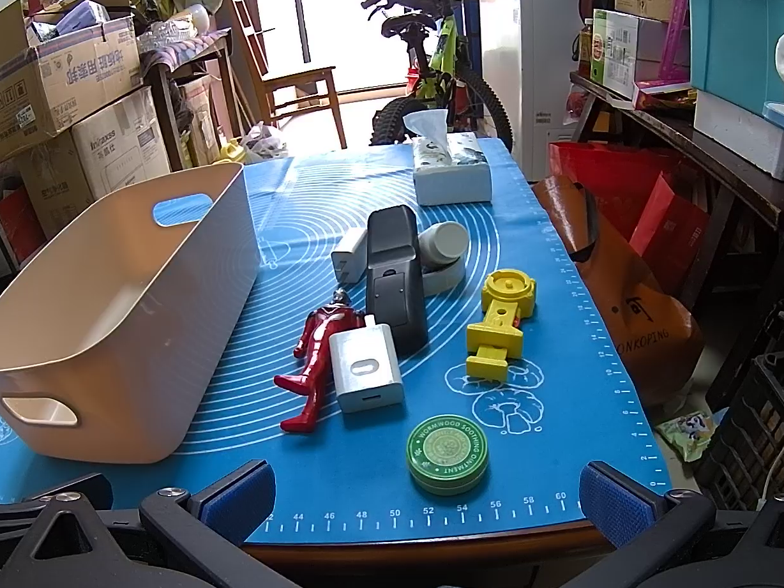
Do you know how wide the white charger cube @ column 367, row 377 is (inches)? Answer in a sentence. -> The real-world width of the white charger cube @ column 367, row 377 is close to 1.8 in.
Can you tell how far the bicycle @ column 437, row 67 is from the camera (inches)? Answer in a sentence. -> The camera sees the bicycle @ column 437, row 67 at a depth of 44.9 in.
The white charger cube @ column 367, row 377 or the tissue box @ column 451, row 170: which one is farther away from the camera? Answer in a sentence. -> Of the white charger cube @ column 367, row 377 and the tissue box @ column 451, row 170, the camera is farther from the tissue box.
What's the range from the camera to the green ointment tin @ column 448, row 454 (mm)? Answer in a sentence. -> The green ointment tin @ column 448, row 454 lies at roughly 279 mm from the camera.
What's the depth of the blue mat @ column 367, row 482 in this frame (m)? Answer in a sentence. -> The blue mat @ column 367, row 482 sits 0.290 m from the camera.
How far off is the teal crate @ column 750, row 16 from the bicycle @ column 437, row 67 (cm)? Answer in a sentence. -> The distance of the bicycle @ column 437, row 67 from the teal crate @ column 750, row 16 is about 85.5 cm.
